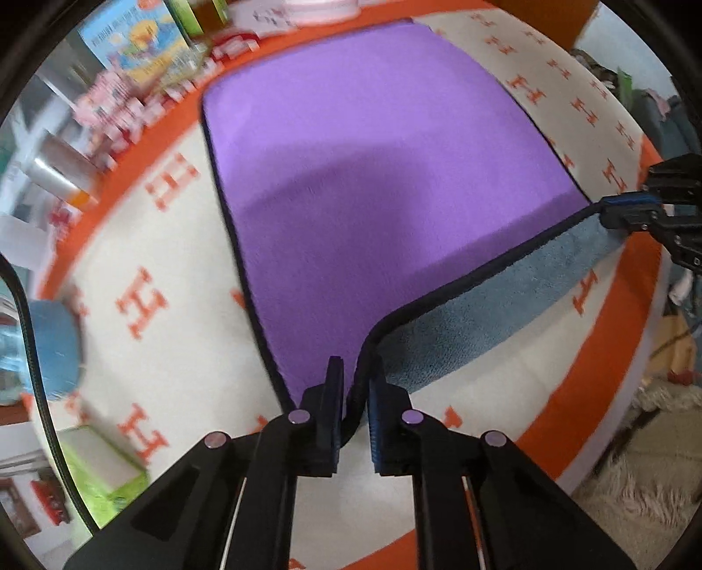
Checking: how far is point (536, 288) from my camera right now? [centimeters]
It's about 15.1 cm away.
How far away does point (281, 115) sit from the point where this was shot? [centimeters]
Roughly 18.3 cm from the viewpoint.
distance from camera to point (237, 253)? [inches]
6.8 in or so.
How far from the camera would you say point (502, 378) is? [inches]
I'd say 6.1 in.
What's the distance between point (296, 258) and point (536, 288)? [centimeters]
16.1 cm
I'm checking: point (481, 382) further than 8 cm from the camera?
Yes.
